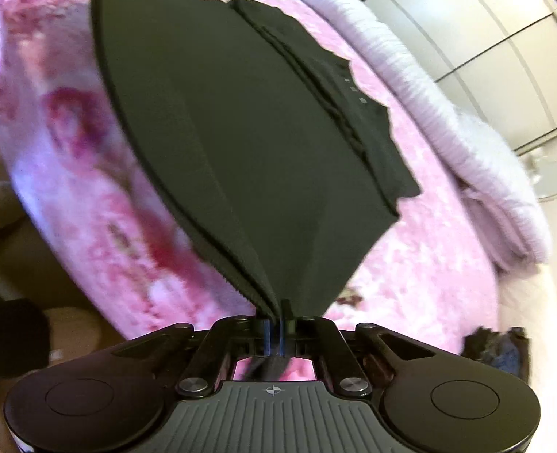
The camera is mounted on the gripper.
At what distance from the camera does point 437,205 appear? It's about 58.0 centimeters away.
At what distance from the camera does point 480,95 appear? It's about 143.4 centimeters away.
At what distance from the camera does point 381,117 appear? It's about 52.1 centimeters away.
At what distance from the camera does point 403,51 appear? It's about 68.0 centimeters away.
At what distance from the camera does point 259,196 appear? It's about 21.2 centimeters away.
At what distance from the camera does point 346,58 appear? It's about 62.9 centimeters away.
